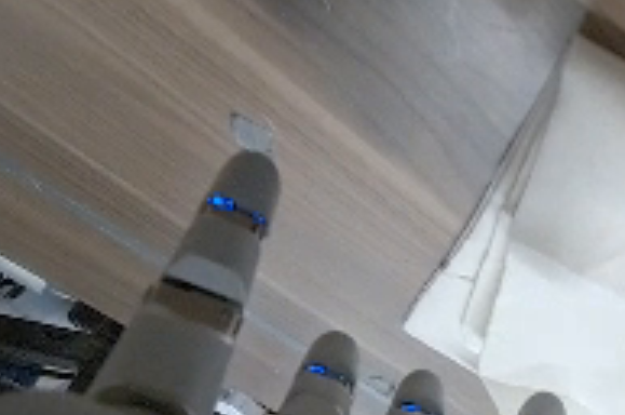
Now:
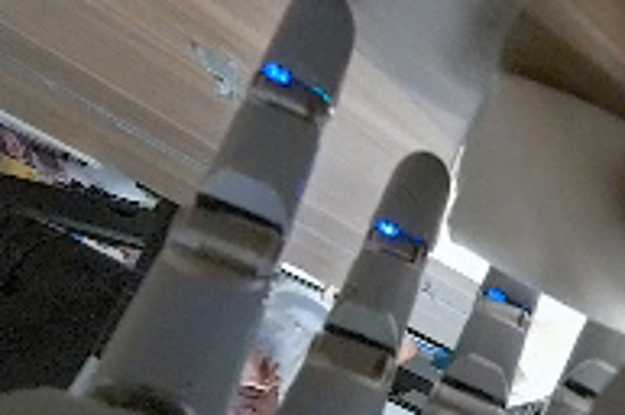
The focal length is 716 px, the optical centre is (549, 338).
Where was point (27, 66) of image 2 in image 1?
[18, 163]
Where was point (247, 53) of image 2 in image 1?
[288, 118]
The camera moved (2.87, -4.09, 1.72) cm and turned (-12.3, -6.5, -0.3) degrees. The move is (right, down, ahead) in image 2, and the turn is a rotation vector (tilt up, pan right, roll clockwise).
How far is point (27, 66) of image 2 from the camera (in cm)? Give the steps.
Match in image 1: (18, 163)
Lens distortion: small, but non-square pixels can throw off triangulation
Depth ≈ 36.4 cm
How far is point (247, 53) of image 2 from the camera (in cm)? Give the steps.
Match in image 1: (288, 118)
Lens distortion: small, but non-square pixels can throw off triangulation
Depth ≈ 21.0 cm
